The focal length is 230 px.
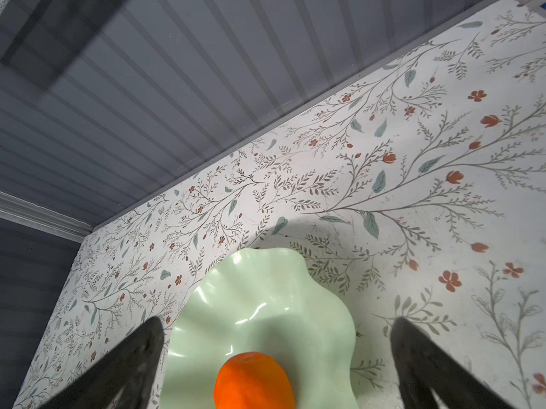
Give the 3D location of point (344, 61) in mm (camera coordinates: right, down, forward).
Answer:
(129, -242, 406)

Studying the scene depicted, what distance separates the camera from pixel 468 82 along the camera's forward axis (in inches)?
11.03

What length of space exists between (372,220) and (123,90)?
48.4 centimetres

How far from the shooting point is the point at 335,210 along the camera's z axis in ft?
1.01

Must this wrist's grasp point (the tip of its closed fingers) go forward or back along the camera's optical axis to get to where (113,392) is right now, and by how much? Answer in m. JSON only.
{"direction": "back", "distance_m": 0.026}

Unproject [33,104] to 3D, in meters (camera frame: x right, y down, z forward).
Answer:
(-0.459, -0.182, 0.447)

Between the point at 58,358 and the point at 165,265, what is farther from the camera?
the point at 58,358

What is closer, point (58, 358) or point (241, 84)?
point (241, 84)

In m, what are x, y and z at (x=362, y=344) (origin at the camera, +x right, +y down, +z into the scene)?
(0.088, 0.129, 0.228)

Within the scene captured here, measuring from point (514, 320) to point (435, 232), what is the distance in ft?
0.27

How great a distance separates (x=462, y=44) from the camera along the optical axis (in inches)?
12.06

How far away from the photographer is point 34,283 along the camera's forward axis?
67.0 cm

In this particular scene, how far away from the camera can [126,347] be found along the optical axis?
7.8 cm

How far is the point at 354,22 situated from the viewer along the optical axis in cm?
35.9

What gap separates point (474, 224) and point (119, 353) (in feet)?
0.93

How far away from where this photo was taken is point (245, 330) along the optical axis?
0.30 m

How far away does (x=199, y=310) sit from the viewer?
29.2cm

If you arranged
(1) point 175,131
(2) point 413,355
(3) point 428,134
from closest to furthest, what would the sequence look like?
(2) point 413,355 → (3) point 428,134 → (1) point 175,131

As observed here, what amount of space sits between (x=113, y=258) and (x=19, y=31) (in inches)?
17.48

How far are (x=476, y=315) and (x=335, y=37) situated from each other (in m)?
0.40

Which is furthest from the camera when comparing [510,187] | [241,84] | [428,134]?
[241,84]

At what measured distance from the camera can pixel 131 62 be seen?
1.298 feet

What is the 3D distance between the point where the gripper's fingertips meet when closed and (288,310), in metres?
0.20

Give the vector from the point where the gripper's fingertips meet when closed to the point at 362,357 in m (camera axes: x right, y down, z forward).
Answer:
(0.086, 0.090, 0.128)

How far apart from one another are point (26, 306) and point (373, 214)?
2.974ft

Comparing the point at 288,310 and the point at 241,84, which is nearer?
the point at 288,310

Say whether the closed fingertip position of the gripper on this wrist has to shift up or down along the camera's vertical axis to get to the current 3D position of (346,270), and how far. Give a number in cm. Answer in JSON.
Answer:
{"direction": "down", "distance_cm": 2.3}
